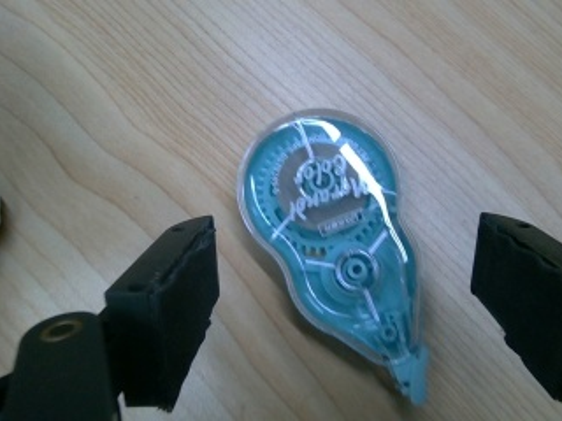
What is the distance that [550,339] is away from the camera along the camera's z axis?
0.215 feet

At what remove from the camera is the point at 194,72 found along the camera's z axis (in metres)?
0.144

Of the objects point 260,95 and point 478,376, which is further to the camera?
point 260,95

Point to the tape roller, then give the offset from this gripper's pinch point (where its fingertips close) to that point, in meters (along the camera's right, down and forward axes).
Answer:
(334, 239), offset (-0.002, 0.002, 0.004)

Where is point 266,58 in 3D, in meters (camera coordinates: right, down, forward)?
(-0.005, -0.057, 0.144)

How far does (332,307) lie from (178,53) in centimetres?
10.8

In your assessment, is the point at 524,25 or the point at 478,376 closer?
the point at 478,376

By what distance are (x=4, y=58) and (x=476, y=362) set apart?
0.647 feet

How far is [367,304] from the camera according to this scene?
4.36 inches

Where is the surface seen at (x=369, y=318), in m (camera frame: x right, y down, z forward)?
(0.026, 0.032, 0.110)

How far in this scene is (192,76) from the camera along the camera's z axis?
14.4cm

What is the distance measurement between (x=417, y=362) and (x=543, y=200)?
0.242ft

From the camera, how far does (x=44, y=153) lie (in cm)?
14.0

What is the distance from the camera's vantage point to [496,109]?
134 millimetres

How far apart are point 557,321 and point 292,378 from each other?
0.077 meters

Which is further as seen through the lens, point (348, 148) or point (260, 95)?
point (260, 95)

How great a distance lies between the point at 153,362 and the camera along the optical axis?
2.64 inches

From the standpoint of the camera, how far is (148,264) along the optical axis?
0.074 metres
